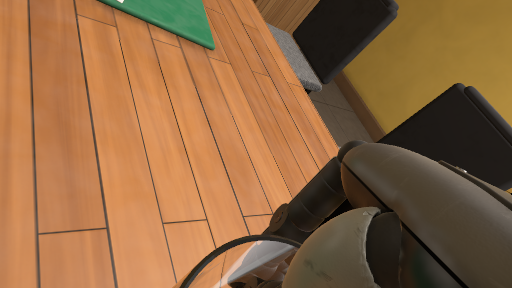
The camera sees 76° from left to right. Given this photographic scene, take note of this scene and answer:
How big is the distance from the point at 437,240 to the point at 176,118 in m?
0.46

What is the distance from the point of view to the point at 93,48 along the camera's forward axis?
18.62 inches

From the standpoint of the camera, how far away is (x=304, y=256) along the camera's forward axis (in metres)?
0.08

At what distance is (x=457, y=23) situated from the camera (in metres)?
2.80

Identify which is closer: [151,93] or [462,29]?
[151,93]

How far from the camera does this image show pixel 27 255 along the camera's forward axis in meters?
0.28

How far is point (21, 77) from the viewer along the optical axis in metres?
0.37

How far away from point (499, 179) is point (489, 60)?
6.195 feet

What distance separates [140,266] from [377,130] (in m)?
3.12

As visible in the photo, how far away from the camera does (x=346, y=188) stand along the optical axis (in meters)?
0.10

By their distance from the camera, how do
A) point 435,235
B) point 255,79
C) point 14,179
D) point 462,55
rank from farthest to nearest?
1. point 462,55
2. point 255,79
3. point 14,179
4. point 435,235

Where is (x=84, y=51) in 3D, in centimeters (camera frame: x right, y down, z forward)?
(-23.9, -12.9, 45.8)

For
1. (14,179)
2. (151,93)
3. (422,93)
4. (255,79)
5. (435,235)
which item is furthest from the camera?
(422,93)

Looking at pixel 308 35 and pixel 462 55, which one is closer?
pixel 308 35

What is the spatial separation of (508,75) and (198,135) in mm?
2890

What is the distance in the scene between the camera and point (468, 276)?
0.172 feet

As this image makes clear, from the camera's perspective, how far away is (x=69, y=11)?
0.49m

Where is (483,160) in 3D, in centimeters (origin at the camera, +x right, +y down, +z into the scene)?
(85.2, 6.2, 123.1)

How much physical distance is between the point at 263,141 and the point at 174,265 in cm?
29.8

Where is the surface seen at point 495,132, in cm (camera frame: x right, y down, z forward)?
(88.3, -4.2, 121.2)

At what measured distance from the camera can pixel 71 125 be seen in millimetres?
375

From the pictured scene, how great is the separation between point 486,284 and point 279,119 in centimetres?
63.6

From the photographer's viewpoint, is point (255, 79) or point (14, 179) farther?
point (255, 79)
